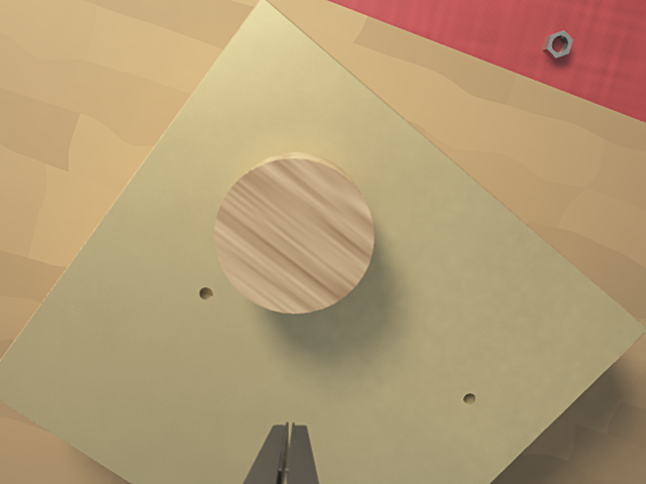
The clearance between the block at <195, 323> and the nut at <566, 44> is 6.4 cm.
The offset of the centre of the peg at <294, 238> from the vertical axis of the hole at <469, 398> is 9.5 cm.
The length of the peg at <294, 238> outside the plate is 2.6 cm.
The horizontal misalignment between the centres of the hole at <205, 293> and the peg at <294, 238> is 4.3 cm.
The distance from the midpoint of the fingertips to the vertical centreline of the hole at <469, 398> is 7.0 cm.
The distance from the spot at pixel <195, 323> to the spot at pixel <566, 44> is 18.9 cm.
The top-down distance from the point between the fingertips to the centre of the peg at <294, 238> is 4.6 cm.
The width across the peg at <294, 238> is 4.8 cm.
